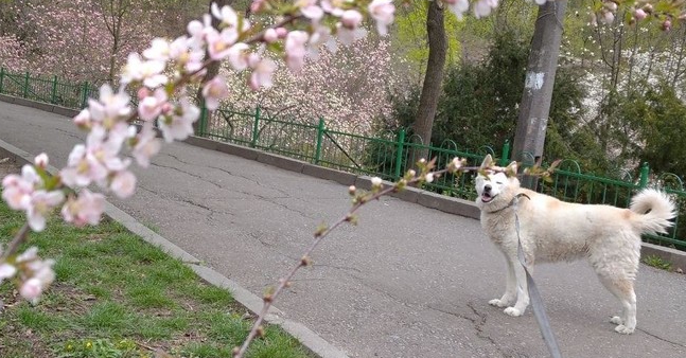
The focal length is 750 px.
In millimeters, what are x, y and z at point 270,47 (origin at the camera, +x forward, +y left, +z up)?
(1279, 124, 227)

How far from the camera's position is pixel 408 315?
581 cm

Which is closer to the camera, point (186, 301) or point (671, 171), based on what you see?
point (186, 301)

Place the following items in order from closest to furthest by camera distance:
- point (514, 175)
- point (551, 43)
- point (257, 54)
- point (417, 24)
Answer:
point (257, 54), point (514, 175), point (551, 43), point (417, 24)

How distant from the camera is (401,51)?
91.7ft

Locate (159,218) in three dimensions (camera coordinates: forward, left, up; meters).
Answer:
(8.21, 2.05, -0.44)

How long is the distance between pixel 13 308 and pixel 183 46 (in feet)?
13.1

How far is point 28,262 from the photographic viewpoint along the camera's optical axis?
3.74ft

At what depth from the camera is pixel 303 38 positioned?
123cm

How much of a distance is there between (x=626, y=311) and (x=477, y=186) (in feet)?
4.94

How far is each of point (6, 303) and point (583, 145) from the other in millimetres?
10727

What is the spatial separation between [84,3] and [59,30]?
133 centimetres

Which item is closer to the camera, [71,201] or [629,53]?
[71,201]

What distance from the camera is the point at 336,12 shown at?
4.09 feet

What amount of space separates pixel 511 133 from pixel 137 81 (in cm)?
1341

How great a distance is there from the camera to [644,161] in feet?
36.8

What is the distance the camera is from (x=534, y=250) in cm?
620

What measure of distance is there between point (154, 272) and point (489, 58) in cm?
1028

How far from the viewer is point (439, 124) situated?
14890 millimetres

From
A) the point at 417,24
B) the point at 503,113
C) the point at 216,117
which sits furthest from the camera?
the point at 417,24

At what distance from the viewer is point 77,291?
202 inches

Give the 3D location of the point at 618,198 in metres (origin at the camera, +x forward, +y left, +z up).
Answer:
(10.41, -3.75, -0.27)

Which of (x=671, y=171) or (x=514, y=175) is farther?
(x=671, y=171)
